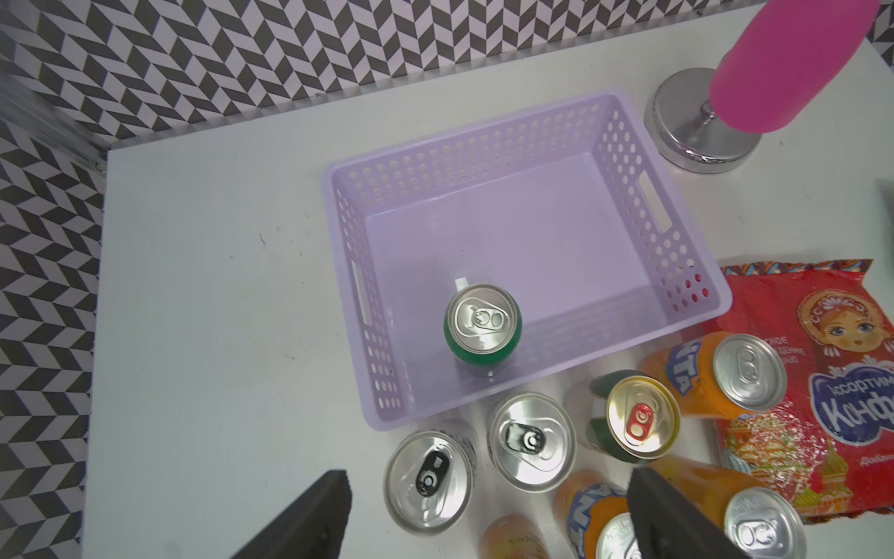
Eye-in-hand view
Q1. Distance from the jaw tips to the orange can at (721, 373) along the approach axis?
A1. roughly 124 millimetres

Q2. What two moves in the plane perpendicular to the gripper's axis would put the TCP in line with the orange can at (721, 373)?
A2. right: 189 millimetres, down: 66 millimetres

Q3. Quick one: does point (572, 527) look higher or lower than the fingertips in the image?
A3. lower

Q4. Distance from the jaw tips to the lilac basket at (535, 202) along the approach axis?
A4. roughly 348 millimetres

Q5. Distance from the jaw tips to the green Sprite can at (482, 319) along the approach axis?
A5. roughly 151 millimetres

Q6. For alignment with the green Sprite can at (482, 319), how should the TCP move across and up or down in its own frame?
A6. right: 10 millimetres, down: 39 millimetres

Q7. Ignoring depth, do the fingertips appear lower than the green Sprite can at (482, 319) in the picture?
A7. yes

